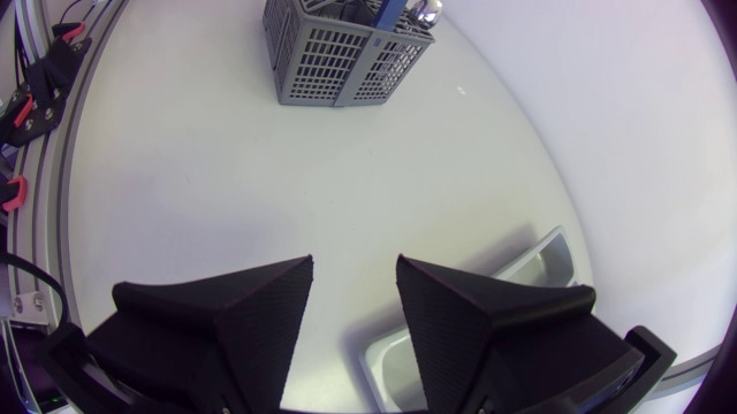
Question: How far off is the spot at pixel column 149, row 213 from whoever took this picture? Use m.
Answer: Approx. 0.173 meters.

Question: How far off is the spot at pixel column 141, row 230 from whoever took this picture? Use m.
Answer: Approx. 0.164 meters.

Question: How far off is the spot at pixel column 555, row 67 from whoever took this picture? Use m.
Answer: Approx. 0.470 meters.

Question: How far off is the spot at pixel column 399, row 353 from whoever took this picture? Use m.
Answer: Approx. 0.206 meters.

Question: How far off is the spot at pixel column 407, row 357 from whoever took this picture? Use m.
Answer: Approx. 0.207 meters.

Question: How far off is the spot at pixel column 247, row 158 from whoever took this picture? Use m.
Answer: Approx. 0.232 meters.

